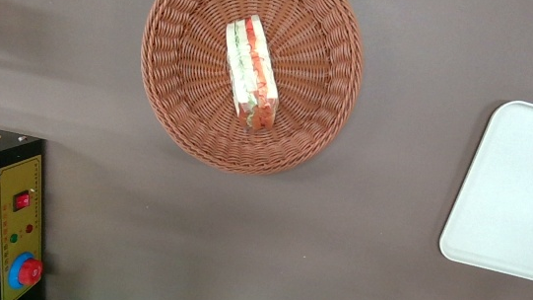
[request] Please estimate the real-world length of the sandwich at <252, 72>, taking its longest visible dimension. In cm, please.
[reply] 14.5
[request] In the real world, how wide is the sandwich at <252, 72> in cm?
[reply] 5.1
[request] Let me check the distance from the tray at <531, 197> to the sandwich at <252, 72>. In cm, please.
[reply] 47.7
